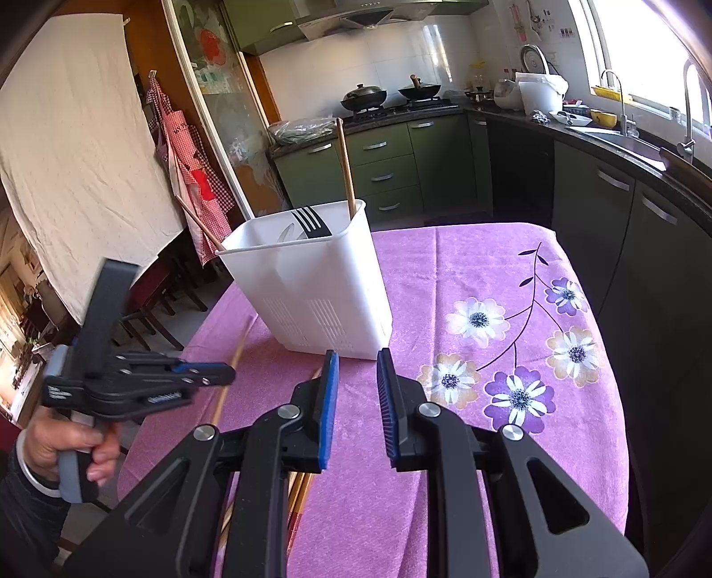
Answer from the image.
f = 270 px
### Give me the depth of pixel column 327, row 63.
approx. 1.53 metres

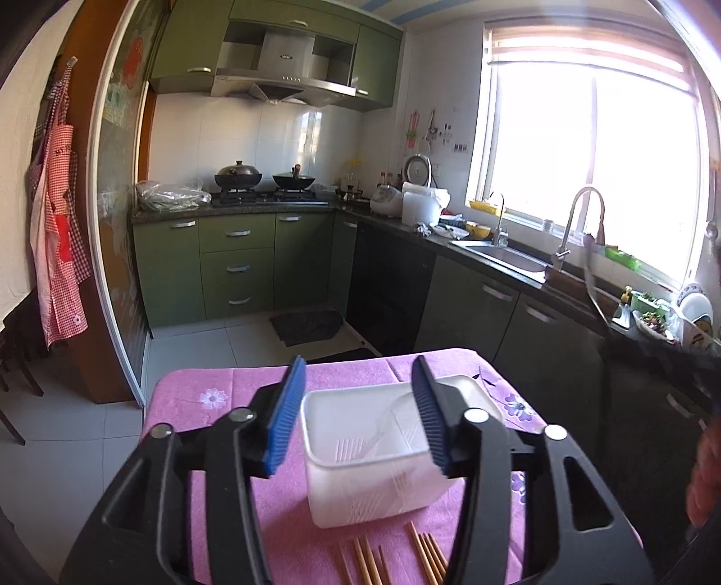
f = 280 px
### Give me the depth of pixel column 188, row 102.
approx. 1.32 metres

